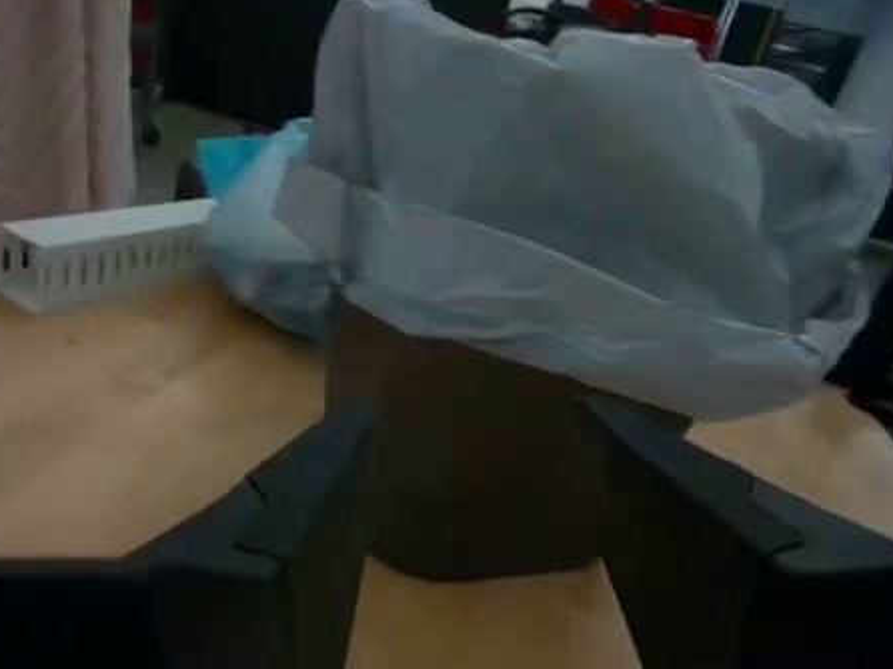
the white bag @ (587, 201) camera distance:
22.0 cm
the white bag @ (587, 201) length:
21.3 cm
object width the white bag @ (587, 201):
11.1 cm
